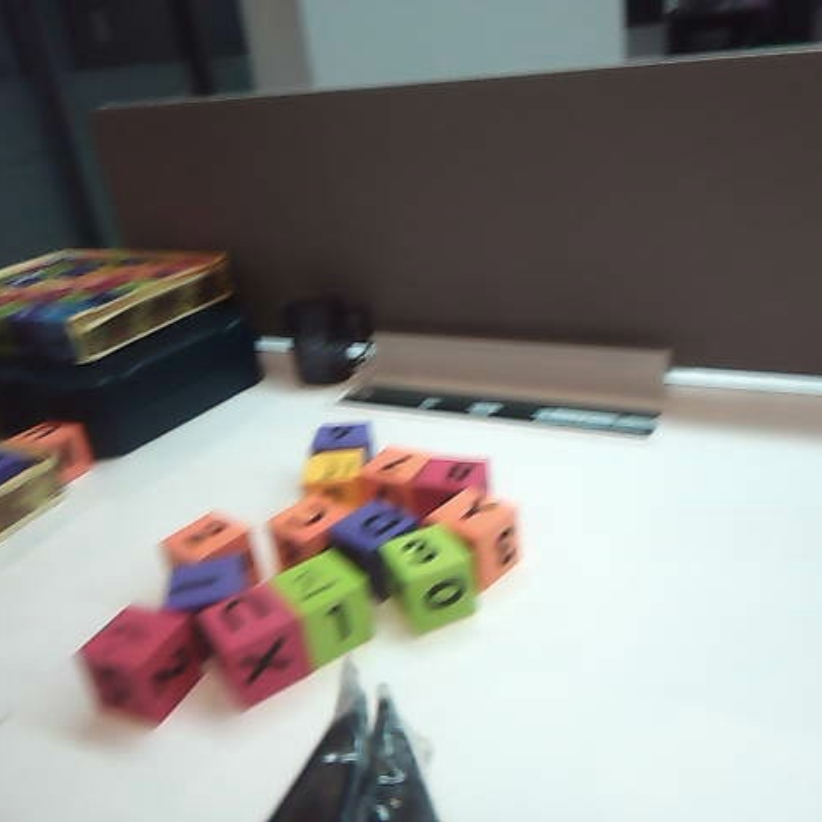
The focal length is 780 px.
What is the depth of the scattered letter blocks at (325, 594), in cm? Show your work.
True span ≈ 6.8 cm
Opposite edges: (308, 560), (353, 647)
Span in pixels = sqrt((353 - 308)^2 + (647 - 560)^2) = 98 px
Depth = focal length * true span / span in pixels = 780 * 6.8 / 98 = 54.1 cm
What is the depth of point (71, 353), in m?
0.864
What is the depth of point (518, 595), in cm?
57.9
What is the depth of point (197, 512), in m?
0.731
